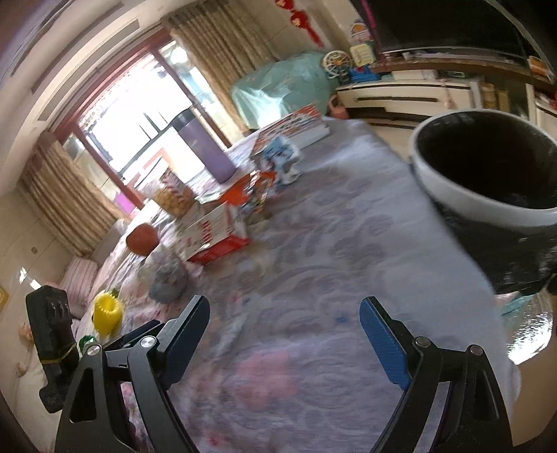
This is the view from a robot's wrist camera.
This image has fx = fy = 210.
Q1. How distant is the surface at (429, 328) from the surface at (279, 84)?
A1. Around 1957 mm.

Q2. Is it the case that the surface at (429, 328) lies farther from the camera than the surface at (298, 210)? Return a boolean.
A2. false

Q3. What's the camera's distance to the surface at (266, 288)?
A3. It's 186 mm away.

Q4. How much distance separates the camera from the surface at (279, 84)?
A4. The depth is 1494 mm.

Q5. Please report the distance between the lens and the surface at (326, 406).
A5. 97 mm, roughly.

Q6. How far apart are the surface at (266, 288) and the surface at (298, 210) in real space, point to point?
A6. I'd say 94 mm.

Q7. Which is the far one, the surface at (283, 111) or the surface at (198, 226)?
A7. The surface at (283, 111) is deeper.

